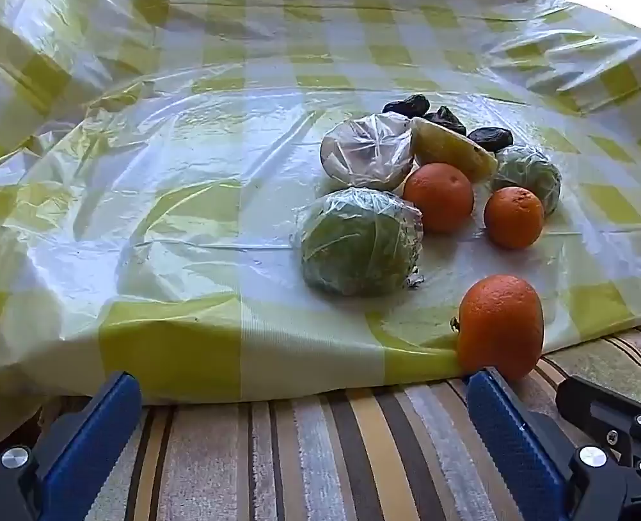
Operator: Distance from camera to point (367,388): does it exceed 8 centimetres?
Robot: Yes
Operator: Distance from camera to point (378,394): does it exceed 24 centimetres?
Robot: No
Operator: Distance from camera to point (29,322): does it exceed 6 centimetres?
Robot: Yes
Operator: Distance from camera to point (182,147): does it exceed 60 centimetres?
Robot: No
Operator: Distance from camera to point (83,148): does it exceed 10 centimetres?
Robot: Yes
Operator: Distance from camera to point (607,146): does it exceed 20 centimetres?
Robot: Yes
